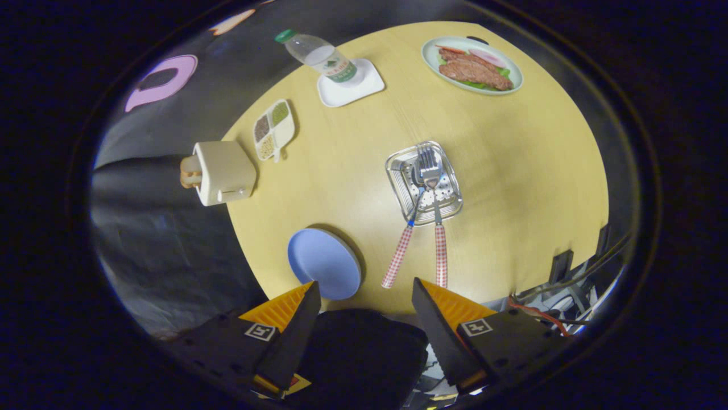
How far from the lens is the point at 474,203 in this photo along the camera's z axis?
0.282 meters

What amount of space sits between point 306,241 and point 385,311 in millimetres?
268

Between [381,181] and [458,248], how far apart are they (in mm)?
199

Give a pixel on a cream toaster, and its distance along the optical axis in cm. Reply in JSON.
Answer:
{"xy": [223, 172], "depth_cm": 36.1}

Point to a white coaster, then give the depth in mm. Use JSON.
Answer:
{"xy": [355, 89], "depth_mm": 294}

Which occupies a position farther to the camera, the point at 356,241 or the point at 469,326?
the point at 356,241

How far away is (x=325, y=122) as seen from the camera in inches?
13.39

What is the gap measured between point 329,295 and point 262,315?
1.252 ft

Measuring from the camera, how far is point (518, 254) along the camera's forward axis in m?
0.263

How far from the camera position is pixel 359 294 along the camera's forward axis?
402mm

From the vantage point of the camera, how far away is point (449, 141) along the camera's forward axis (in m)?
0.274

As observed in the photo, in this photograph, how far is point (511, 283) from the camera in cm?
27.4

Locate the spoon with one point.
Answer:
(407,228)

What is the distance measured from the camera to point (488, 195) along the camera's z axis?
0.269 metres

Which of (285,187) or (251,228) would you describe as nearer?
(285,187)

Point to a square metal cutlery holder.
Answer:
(398, 193)

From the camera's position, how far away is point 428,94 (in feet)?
0.855

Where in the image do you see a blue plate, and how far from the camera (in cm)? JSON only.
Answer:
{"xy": [323, 263], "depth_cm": 41.5}

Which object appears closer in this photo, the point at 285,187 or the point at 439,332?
the point at 439,332

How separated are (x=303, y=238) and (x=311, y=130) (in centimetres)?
27.8

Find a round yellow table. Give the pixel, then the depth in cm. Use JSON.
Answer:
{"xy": [512, 171], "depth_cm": 24.3}

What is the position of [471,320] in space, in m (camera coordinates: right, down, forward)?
(0.055, 0.065, 0.071)

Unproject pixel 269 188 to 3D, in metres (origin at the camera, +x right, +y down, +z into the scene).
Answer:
(-0.253, -0.072, 0.431)
